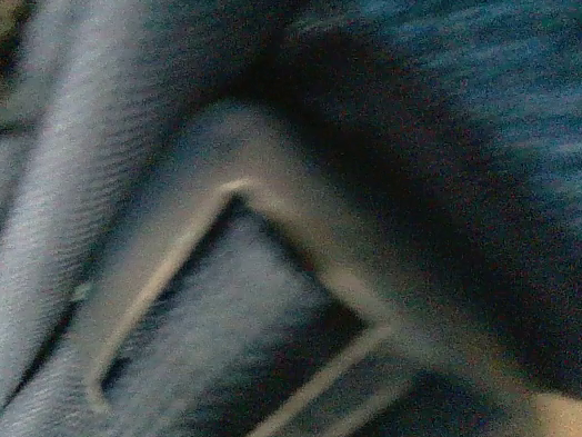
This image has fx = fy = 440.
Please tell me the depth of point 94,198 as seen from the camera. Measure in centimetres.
The depth is 6.2 centimetres.

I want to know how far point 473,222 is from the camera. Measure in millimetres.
It's 58 millimetres away.

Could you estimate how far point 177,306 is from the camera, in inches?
2.3 inches from the camera.

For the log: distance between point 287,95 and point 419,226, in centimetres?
Somewhere around 2.5 centimetres.

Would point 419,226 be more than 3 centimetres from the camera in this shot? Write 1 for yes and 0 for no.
1

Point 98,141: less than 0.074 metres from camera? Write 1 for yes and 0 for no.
1

